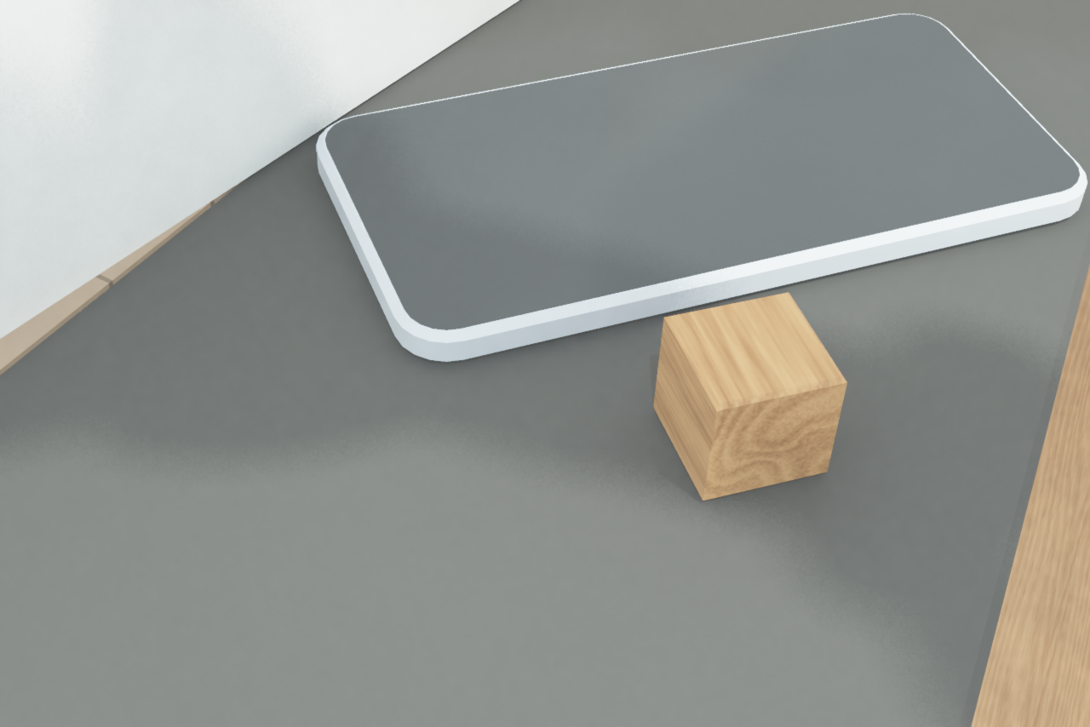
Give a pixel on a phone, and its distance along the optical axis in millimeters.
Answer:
(684, 181), 373 millimeters

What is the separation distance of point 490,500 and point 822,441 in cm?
6.1

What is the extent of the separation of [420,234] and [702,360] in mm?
77

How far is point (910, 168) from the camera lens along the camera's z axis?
14.95 inches

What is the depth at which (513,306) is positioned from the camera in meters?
0.34

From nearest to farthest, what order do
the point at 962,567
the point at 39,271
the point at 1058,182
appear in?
the point at 962,567
the point at 39,271
the point at 1058,182

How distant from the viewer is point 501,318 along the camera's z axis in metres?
0.34

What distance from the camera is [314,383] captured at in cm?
33.6

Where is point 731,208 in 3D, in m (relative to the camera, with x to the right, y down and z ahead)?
(0.039, -0.033, 0.367)

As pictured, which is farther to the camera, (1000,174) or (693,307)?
(1000,174)

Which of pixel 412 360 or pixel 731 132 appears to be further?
pixel 731 132

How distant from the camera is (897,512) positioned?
0.32 meters

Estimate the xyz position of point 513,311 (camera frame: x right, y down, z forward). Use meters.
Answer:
(-0.006, -0.010, 0.341)

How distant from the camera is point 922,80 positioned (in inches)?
15.92

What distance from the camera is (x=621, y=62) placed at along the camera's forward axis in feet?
1.38

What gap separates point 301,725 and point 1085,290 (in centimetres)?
165.9

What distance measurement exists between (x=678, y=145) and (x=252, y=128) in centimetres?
9.2

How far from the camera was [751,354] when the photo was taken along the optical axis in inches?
12.22
